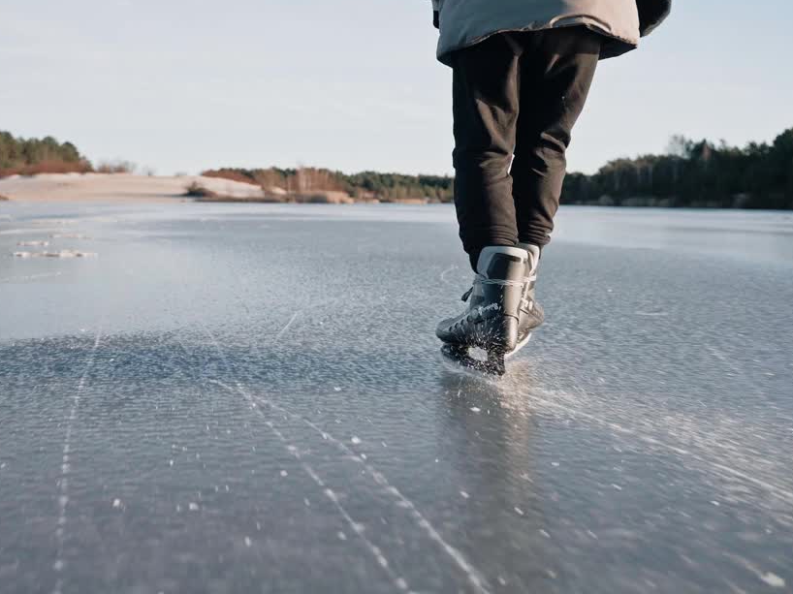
what depth is the black pants near [519, 129] at
1.91 metres
Determine the distance from the ice skate boot near [490, 308] to the black pants near [519, 129].
0.45 metres
